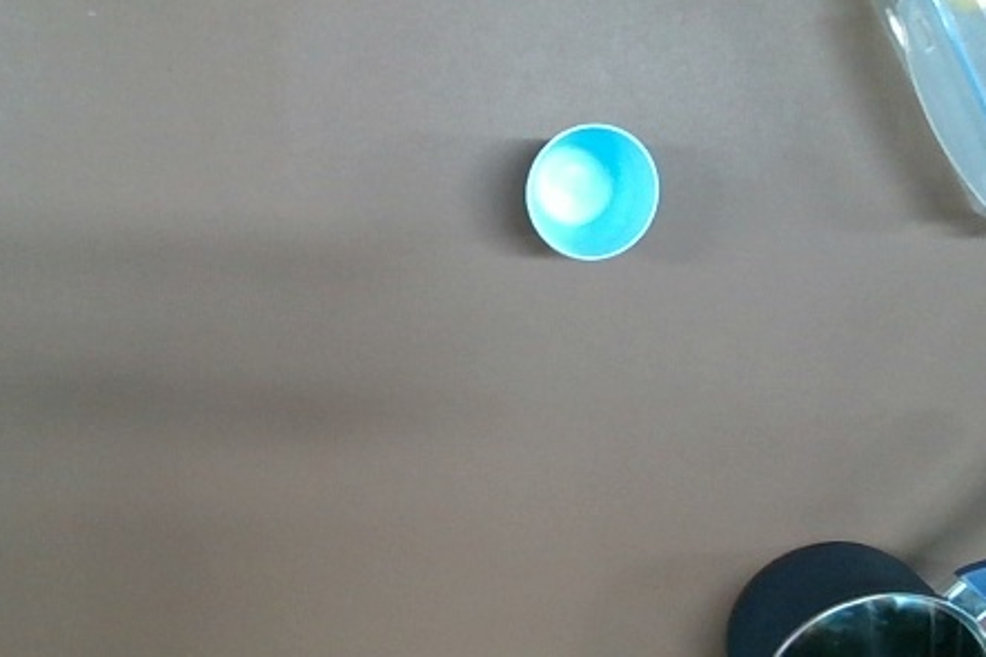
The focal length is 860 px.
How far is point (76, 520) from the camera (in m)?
0.635
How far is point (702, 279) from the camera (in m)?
0.587
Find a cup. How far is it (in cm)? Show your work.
Position in the image: (593, 183)
Opposite edges: (592, 125), (592, 259)
Size in pixels = 259 - 125 = 134 px
Physical size ≈ 8.2 cm
Depth = focal length · physical size / size in pixels = 860 · 8.2 / 134 = 52.6 cm
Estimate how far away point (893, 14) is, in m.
0.530
